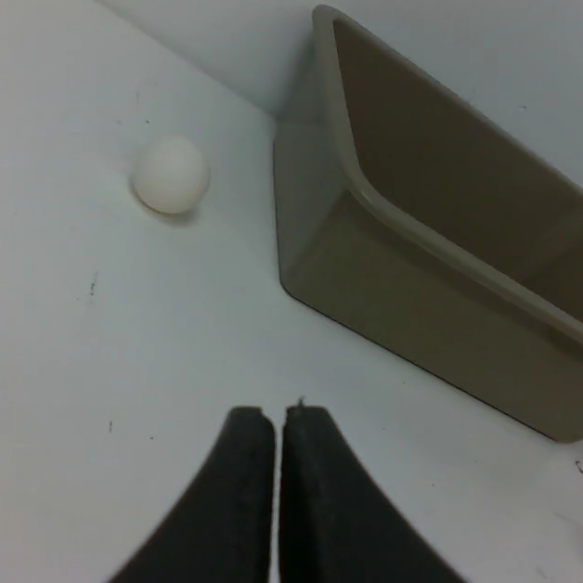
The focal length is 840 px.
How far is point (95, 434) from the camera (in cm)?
31.6
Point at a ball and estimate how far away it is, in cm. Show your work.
Pixel: (172, 171)
Endpoints: (143, 203), (198, 148)
Size in the image = sqrt((198 - 143)^2 + (203 - 148)^2) = 78 px
Actual size ≈ 3.9 cm
Depth = focal length * actual size / size in the image = 840 * 3.9 / 78 = 42.0 cm
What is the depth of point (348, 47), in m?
0.55
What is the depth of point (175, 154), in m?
0.42
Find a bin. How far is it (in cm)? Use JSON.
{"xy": [448, 247], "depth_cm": 40.4}
